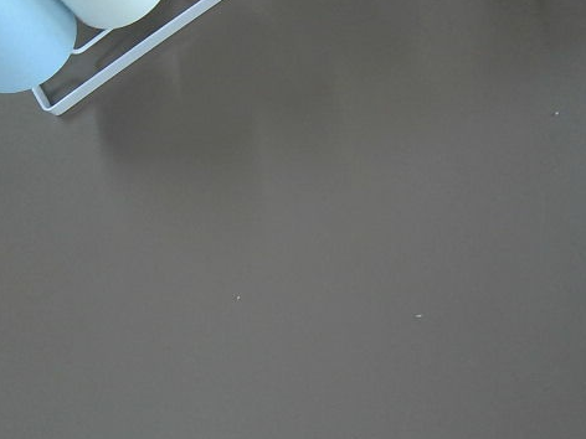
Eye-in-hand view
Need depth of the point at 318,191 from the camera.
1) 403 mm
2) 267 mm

1) 403 mm

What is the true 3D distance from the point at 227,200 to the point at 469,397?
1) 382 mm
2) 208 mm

2) 208 mm

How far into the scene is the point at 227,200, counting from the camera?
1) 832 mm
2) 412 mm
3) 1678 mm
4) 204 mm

2) 412 mm

